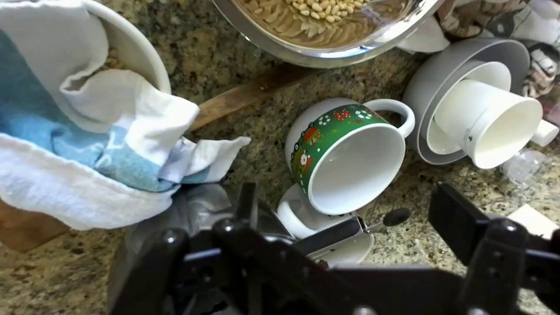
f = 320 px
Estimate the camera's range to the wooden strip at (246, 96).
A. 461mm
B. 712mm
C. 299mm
C

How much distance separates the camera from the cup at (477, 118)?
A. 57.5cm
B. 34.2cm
B

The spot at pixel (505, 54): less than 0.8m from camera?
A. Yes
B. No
A

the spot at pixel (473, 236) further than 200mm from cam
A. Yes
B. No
B

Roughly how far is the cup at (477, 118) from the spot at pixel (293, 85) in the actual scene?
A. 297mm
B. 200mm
B

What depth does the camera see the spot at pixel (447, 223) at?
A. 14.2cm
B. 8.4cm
A

